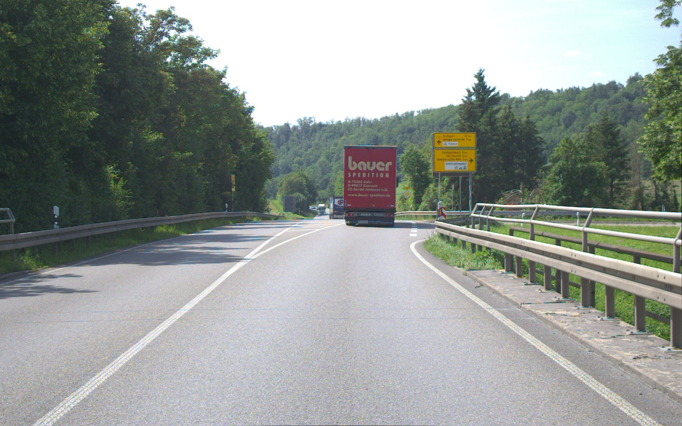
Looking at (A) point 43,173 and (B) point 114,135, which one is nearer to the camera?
(A) point 43,173

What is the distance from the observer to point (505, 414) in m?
8.49

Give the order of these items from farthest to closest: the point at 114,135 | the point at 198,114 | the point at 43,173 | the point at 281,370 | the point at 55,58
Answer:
the point at 198,114
the point at 114,135
the point at 43,173
the point at 55,58
the point at 281,370

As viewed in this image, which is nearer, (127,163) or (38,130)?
(38,130)

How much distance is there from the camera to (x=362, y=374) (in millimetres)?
10274

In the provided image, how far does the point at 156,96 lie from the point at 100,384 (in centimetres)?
3555

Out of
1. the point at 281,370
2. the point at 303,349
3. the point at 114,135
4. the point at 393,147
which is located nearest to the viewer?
the point at 281,370

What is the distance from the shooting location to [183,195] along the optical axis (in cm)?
6087

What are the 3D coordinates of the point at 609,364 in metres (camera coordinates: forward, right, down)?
(10.98, 2.44, 1.40)

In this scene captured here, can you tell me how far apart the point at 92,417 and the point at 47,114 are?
24.4m

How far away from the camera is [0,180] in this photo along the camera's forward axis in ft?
101

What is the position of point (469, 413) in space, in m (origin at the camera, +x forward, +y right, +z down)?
(8.49, 0.91, 1.42)

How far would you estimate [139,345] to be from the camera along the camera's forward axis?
1220 cm

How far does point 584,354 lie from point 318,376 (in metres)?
2.99

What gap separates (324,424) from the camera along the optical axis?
8.03 meters

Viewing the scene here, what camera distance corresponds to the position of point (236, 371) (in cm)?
1052

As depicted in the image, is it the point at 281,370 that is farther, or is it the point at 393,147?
the point at 393,147

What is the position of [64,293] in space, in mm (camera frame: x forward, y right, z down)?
(19129, -4310, 1320)

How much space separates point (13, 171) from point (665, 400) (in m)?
23.7

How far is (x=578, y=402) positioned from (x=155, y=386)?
331 cm

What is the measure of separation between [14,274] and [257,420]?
15.6 metres

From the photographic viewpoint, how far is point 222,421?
8.22m

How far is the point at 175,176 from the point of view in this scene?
6130cm
